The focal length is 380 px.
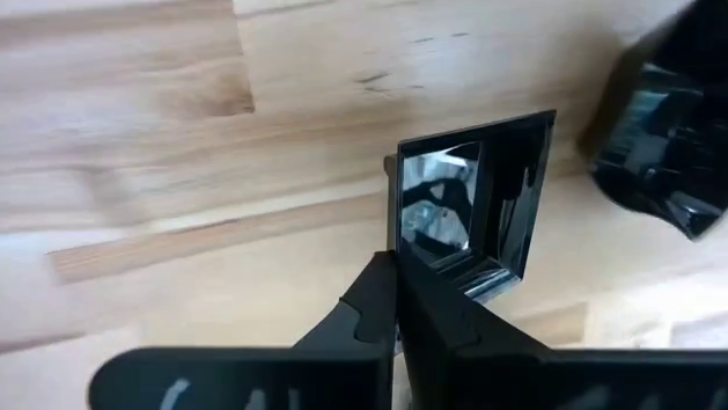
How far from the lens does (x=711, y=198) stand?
0.580ft

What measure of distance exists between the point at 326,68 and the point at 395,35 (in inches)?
1.26

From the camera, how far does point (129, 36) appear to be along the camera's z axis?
0.137 metres

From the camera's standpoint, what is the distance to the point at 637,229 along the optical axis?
0.223 meters

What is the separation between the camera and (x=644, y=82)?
0.155 metres

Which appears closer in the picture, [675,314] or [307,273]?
[307,273]

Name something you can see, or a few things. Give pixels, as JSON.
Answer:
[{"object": "small square black plate", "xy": [472, 216]}]

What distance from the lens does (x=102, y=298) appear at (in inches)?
6.68

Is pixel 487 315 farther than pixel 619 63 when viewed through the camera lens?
No

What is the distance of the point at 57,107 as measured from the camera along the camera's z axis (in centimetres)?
14.0

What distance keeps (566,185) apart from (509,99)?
6.1 centimetres

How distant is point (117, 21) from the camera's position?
0.442 ft

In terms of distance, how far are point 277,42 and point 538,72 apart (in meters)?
0.120

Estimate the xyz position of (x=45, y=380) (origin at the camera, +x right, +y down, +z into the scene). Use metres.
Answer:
(-0.153, 0.084, 0.178)

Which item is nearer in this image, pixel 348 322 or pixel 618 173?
pixel 348 322

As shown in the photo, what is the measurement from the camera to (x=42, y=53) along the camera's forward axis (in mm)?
133

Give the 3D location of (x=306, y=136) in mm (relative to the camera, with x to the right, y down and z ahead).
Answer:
(-25, -30, 163)

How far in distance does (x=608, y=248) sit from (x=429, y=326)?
20.4cm
